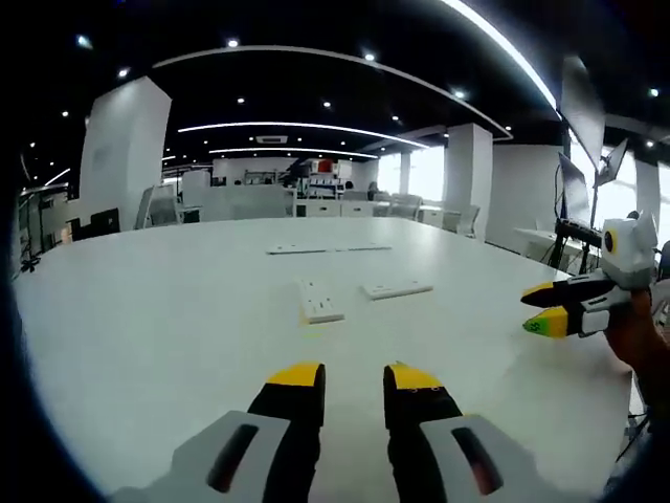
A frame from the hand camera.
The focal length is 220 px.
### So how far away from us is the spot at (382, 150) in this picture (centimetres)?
581.4 cm

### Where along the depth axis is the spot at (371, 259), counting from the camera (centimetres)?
44.5 cm

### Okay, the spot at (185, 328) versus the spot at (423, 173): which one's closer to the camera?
The spot at (185, 328)

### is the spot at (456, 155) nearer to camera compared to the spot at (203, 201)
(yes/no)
No

